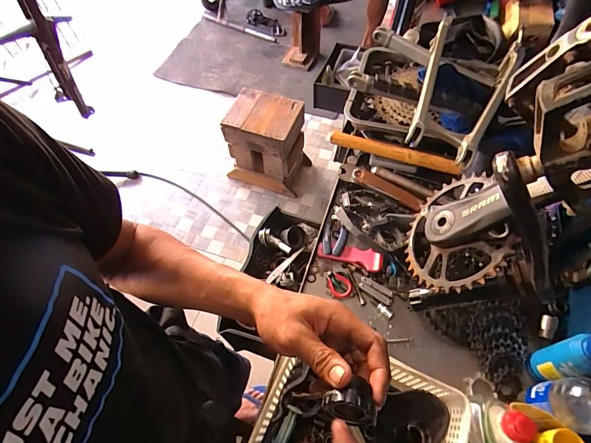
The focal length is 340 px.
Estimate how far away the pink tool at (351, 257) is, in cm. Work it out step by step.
Edges: (318, 244), (383, 264)
Real size across the line of sight ≈ 12.5 cm
Apparent size = sqrt((383 - 318)^2 + (264 - 244)^2) = 68 px
Distance from the camera = focal length * real size / apparent size = 340 * 12.5 / 68 = 62.5 cm
